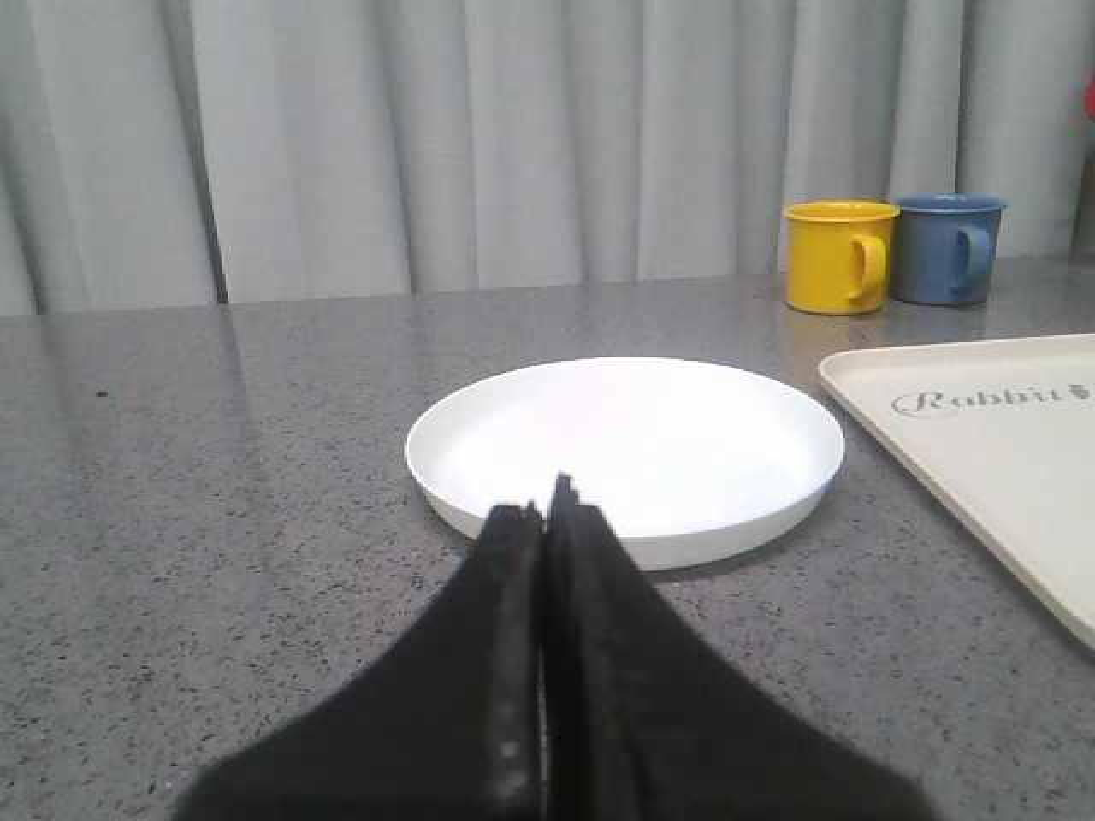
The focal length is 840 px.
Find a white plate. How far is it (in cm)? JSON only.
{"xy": [702, 460], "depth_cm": 37.4}
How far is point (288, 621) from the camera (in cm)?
27.9
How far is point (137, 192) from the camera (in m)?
0.656
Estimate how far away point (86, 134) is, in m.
0.637
